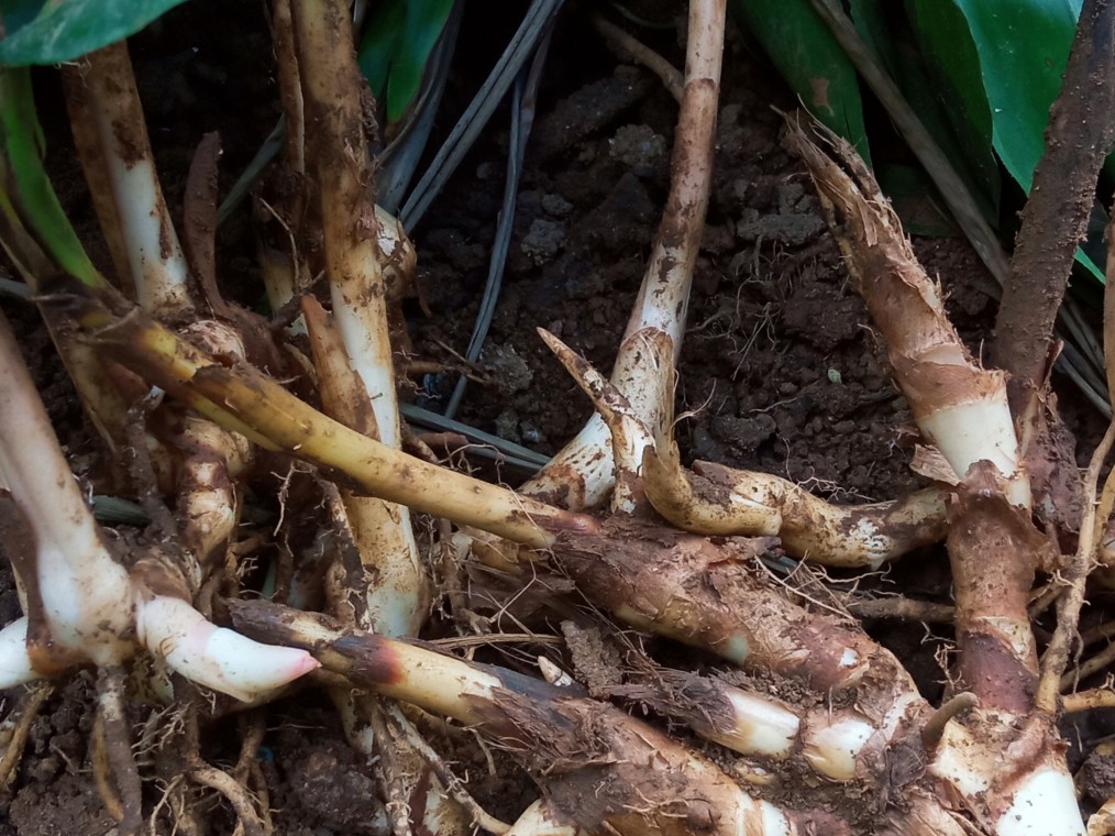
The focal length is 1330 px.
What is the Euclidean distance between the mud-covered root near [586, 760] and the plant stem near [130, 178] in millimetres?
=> 187
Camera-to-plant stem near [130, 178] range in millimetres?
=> 339
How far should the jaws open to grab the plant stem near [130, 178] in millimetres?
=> 16
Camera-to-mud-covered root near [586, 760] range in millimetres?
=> 331
